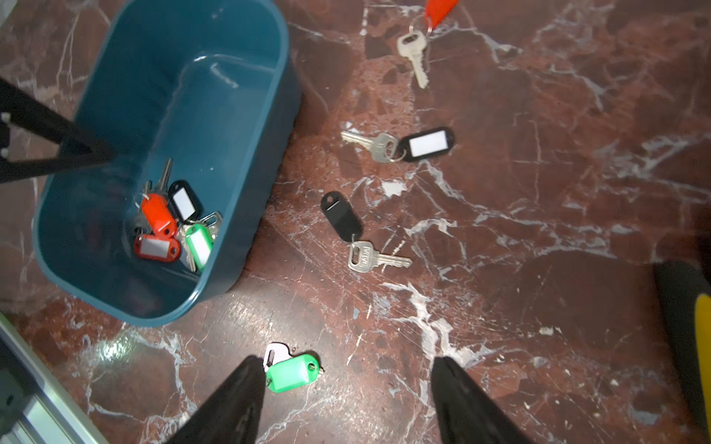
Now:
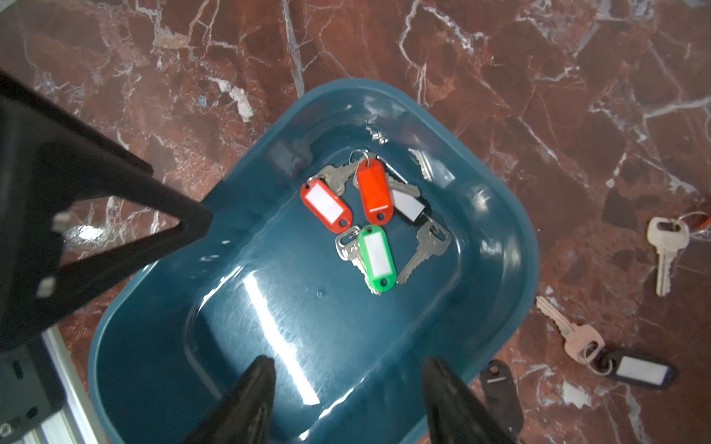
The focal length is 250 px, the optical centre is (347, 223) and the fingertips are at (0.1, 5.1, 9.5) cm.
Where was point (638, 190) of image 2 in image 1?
[383, 27]
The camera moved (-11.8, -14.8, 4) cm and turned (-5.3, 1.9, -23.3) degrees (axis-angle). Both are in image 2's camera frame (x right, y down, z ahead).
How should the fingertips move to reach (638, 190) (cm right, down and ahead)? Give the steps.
Match in image 1: (383, 27)
Lens distortion: small
With the camera's turn undone = (383, 27) rotated by (5.3, -1.9, 23.3) degrees = (462, 21)
Parallax in x = 462 - 638 = -176 px
Pixels from centre = 462 - 347 = 115 px
Depth = (focal length * move right - pixels from centre * move ahead) / parallax = (250 * (-11.8) - 115 * 4) / (-176) = (-2950 - 460) / (-176) = -3410 / (-176) = 19.4 cm
Right of the camera ~ 22.7 cm
Down from the camera ~ -2.4 cm
From the fingertips = (right, down, depth) - fingertips = (22.7, -2.4, 19.4) - (0.1, 5.1, 9.5) = (22.6, -7.5, 9.9) cm
Between the fingers? no
